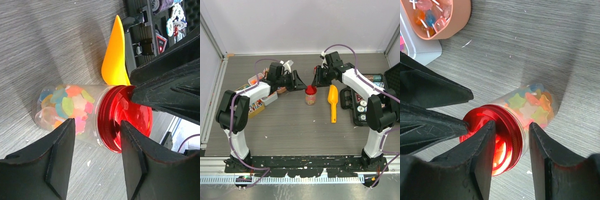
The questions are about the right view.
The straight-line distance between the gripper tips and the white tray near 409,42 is 23.1 cm.
